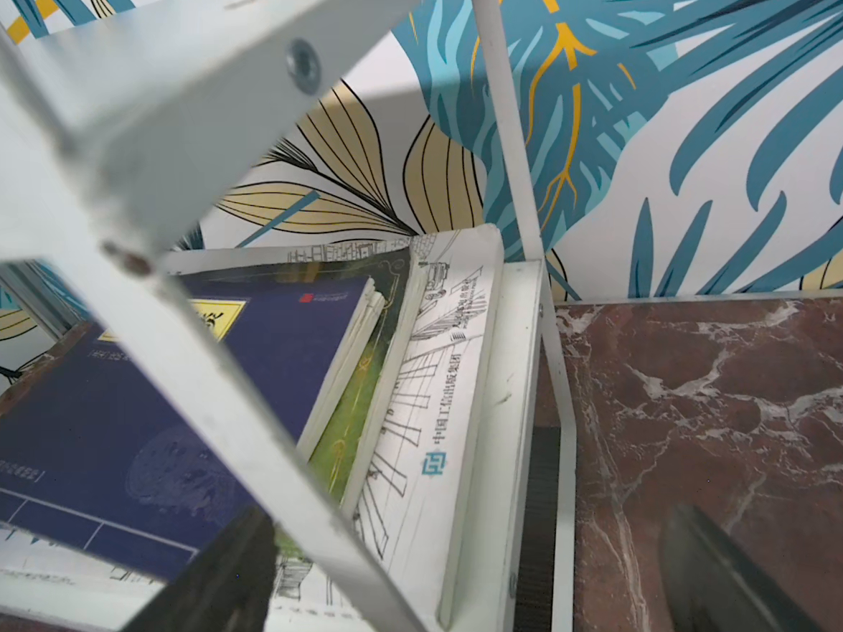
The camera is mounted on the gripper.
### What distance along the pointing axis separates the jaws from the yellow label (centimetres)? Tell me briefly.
About 15.7 centimetres.

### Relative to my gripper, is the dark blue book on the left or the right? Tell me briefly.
The dark blue book? left.

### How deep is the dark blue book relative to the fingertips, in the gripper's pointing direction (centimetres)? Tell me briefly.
Around 8.3 centimetres to go.

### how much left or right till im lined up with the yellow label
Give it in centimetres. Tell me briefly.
About 13.4 centimetres left.

